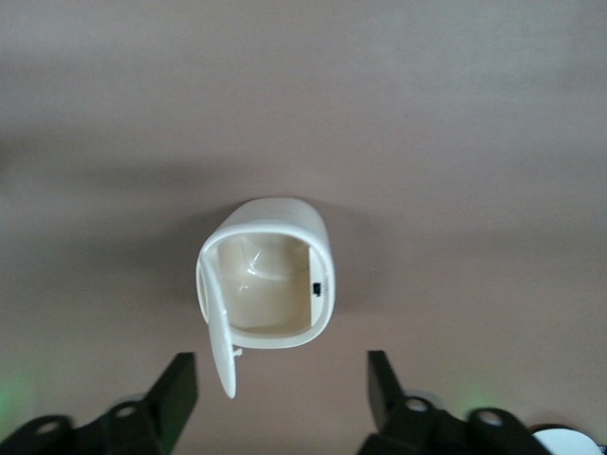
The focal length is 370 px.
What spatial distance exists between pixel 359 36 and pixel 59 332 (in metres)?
0.572

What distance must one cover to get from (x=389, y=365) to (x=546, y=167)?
1.372 ft

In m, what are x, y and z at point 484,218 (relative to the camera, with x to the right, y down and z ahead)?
(0.222, -0.012, 0.458)

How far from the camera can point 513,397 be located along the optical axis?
1.801ft

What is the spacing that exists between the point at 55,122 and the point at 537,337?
692mm

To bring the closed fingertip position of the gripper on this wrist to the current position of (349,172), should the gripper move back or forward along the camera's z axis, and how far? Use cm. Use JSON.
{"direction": "forward", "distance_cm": 28.8}

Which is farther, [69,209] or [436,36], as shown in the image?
[69,209]

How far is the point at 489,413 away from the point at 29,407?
0.735 metres

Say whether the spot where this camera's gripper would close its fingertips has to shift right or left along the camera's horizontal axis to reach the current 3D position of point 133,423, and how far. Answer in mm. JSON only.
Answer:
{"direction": "left", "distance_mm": 36}

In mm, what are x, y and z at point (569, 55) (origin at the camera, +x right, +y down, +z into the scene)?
(285, -188, 394)

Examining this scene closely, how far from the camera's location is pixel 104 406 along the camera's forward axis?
0.578 m

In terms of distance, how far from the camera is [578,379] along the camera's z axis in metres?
0.535

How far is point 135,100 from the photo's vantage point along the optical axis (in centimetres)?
42.2

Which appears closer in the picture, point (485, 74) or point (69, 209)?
point (485, 74)

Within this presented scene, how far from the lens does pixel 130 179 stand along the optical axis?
45.3 cm

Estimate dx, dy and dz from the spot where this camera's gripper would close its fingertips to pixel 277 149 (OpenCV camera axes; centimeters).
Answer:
(-2.6, -14.7, 28.1)

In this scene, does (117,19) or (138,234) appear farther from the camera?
(138,234)

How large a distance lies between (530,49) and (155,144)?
439mm

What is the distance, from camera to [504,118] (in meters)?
0.418

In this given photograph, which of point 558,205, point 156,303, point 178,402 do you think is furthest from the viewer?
point 156,303

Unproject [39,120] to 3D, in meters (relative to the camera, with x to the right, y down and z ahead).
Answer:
(-0.320, -0.128, 0.432)

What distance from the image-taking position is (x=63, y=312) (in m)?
0.520

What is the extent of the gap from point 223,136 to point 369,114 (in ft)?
0.568

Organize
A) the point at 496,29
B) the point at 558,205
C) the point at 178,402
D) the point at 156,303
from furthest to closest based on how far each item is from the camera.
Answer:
the point at 156,303, the point at 558,205, the point at 496,29, the point at 178,402

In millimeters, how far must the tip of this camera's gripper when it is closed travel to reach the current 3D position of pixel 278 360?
410

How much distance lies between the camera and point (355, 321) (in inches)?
20.17

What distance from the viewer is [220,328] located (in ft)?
1.121
